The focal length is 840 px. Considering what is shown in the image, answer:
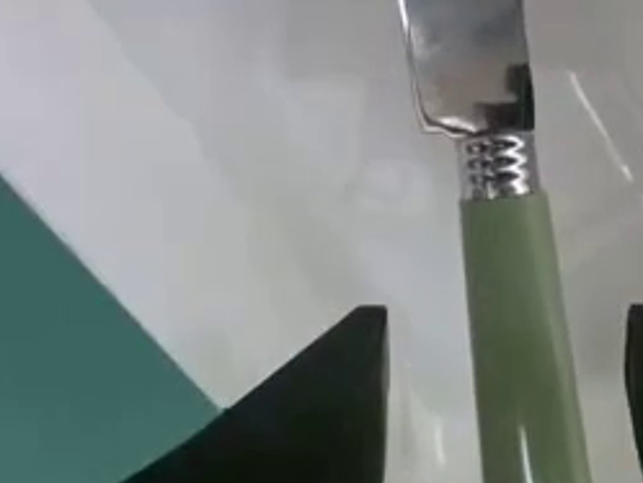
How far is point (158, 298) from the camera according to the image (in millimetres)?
196

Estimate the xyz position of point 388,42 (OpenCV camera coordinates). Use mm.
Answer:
(14, -40, 169)

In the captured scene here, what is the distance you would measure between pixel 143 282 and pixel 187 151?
3.3 centimetres

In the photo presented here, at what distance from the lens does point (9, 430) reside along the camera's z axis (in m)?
0.212

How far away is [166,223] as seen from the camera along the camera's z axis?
0.617 ft

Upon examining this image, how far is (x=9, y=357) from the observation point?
0.204 meters

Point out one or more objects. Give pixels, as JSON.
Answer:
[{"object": "pale handle", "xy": [520, 342]}]

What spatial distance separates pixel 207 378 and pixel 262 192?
1.93 inches

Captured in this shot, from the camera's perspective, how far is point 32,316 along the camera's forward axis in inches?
7.84

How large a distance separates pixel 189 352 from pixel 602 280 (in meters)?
0.096

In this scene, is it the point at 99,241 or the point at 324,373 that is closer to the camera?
the point at 324,373

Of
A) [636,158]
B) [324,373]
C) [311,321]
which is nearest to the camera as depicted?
[324,373]

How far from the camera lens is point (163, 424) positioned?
21.1 centimetres

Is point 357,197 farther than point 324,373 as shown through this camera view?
Yes

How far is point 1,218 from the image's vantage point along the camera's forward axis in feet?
0.622

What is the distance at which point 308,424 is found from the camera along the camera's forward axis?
7.3cm

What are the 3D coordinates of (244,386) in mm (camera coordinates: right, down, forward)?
(-17, 34, 205)

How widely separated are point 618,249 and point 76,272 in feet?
0.393
